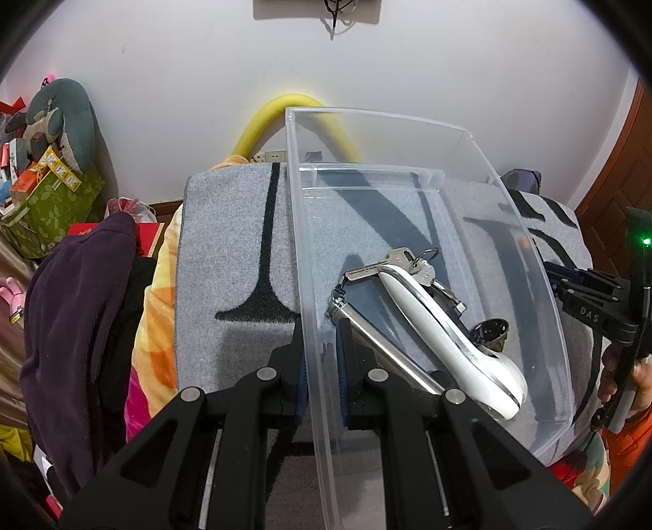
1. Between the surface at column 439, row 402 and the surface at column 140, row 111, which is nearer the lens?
The surface at column 439, row 402.
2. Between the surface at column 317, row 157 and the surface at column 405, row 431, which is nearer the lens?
The surface at column 405, row 431.
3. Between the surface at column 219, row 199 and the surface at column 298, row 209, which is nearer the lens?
The surface at column 298, row 209.
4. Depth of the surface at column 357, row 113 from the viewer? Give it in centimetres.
16.3 cm.
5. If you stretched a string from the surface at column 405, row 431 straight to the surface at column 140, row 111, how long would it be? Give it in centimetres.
119.0 cm.
